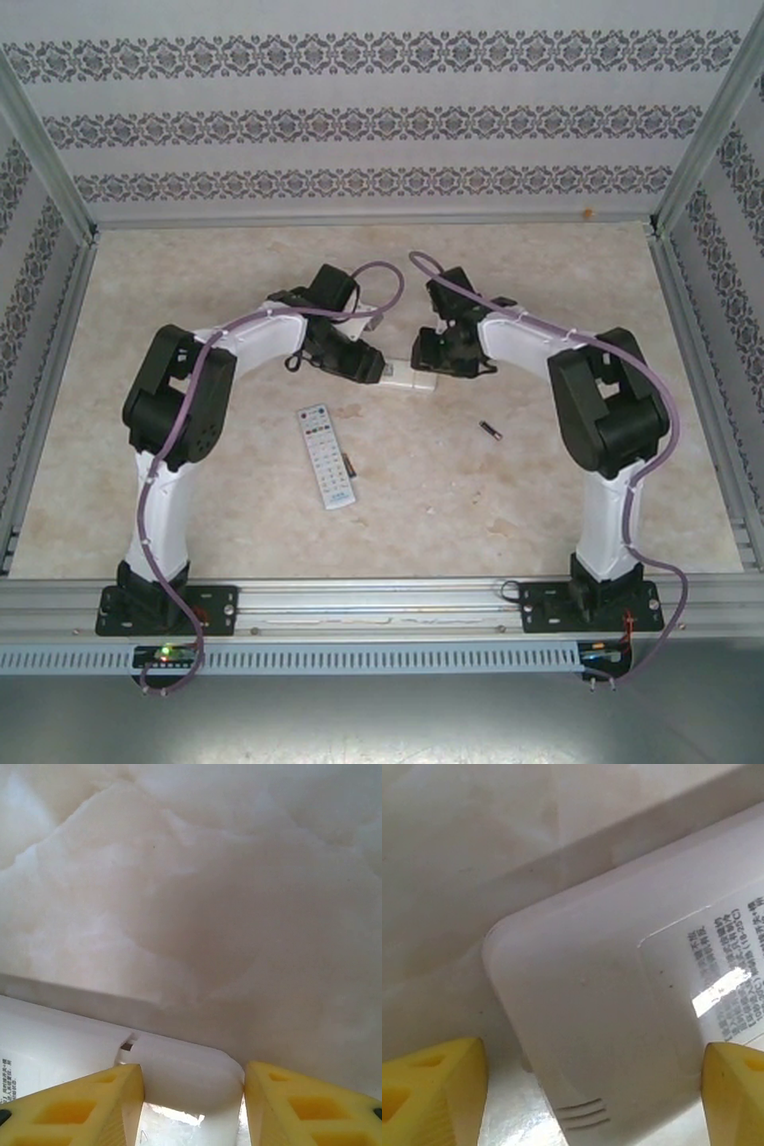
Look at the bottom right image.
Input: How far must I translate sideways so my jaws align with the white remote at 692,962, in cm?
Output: right 1.9 centimetres
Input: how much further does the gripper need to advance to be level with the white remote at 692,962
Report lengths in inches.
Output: 0.2 inches
